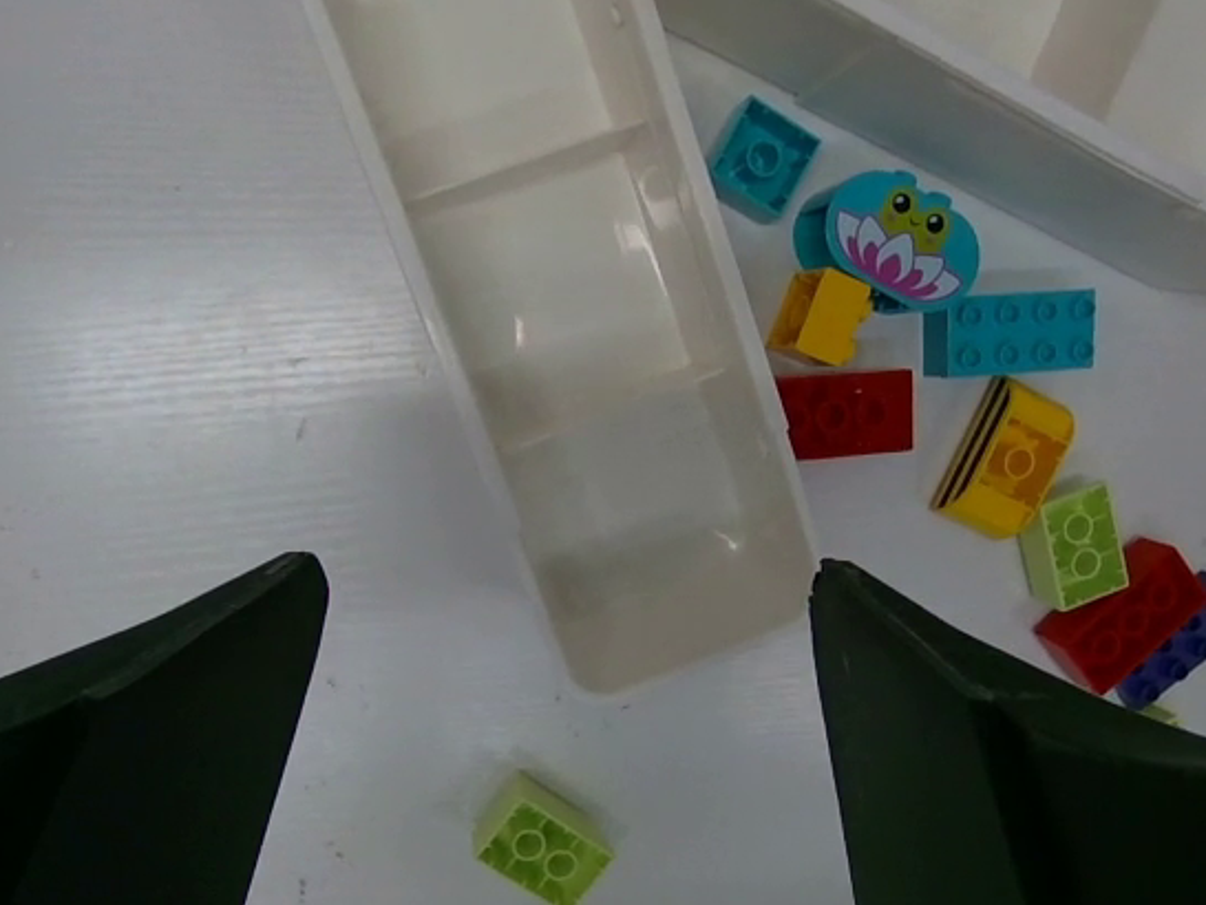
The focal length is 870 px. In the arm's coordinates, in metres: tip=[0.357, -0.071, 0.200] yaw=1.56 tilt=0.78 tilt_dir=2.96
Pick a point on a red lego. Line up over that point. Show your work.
Red lego: pixel (1105, 639)
Spot straight below the gripper: (501, 483)
Gap right in the image ≈ 0.255 m
Gap up in the image ≈ -0.073 m
Image right, in the arm's axes = (cos(yaw), sin(yaw)) = (cos(1.56), sin(1.56)) = (0.011, 1.000)
Image up, in the arm's axes = (-sin(yaw), cos(yaw)) = (-1.000, 0.011)
Move = gap right × image right + gap up × image up = 0.255 × (0.011, 1.000) + (-0.073) × (-1.000, 0.011) = (0.076, 0.254) m
New position = tip + move = (0.357, -0.071) + (0.076, 0.254) = (0.433, 0.183) m
Distance to move = √(0.076² + 0.254²) = 0.265 m
Lined up before the move (within 0.02 m)? 0.265 ≥ 0.02, so no
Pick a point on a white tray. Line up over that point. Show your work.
White tray: pixel (506, 84)
Spot straight below the gripper: (501, 483)
Gap right in the image ≈ 0.006 m
Gap up in the image ≈ 0.138 m
Image right, in the arm's axes = (cos(yaw), sin(yaw)) = (cos(1.56), sin(1.56)) = (0.011, 1.000)
Image up, in the arm's axes = (-sin(yaw), cos(yaw)) = (-1.000, 0.011)
Move = gap right × image right + gap up × image up = 0.006 × (0.011, 1.000) + 0.138 × (-1.000, 0.011) = (-0.138, 0.008) m
New position = tip + move = (0.357, -0.071) + (-0.138, 0.008) = (0.219, -0.063) m
Distance to move = √((-0.138)² + 0.008²) = 0.138 m
Lined up before the move (within 0.02 m)? 0.138 ≥ 0.02, so no
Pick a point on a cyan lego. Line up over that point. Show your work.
Cyan lego: pixel (1025, 329)
Spot straight below the gripper: (501, 483)
Gap right in the image ≈ 0.208 m
Gap up in the image ≈ 0.054 m
Image right, in the arm's axes = (cos(yaw), sin(yaw)) = (cos(1.56), sin(1.56)) = (0.011, 1.000)
Image up, in the arm's axes = (-sin(yaw), cos(yaw)) = (-1.000, 0.011)
Move = gap right × image right + gap up × image up = 0.208 × (0.011, 1.000) + 0.054 × (-1.000, 0.011) = (-0.052, 0.209) m
New position = tip + move = (0.357, -0.071) + (-0.052, 0.209) = (0.305, 0.138) m
Distance to move = √((-0.052)² + 0.209²) = 0.215 m
Lined up before the move (within 0.02 m)? 0.215 ≥ 0.02, so no
